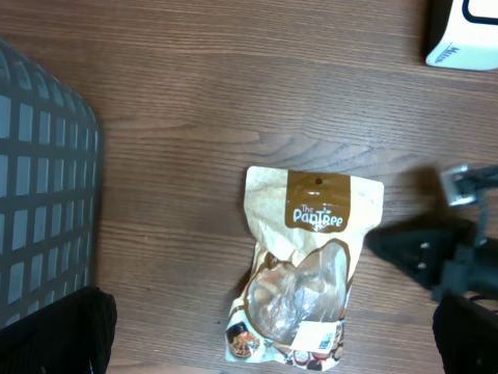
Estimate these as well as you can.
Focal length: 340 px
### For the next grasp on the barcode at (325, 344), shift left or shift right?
right

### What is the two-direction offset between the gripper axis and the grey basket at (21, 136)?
left 6.6 inches; up 0.2 inches

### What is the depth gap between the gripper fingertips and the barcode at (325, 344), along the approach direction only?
~7.5 inches

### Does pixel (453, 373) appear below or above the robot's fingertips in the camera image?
below

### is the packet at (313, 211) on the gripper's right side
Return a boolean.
true

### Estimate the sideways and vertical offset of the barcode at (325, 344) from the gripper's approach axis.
right 2.4 inches; down 9.9 inches

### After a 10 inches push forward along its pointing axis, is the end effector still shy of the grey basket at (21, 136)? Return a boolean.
false

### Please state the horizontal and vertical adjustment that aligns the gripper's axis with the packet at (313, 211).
right 1.9 inches; down 4.5 inches

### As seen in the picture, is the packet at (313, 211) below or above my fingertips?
above

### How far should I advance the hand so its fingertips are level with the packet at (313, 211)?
~9.9 inches

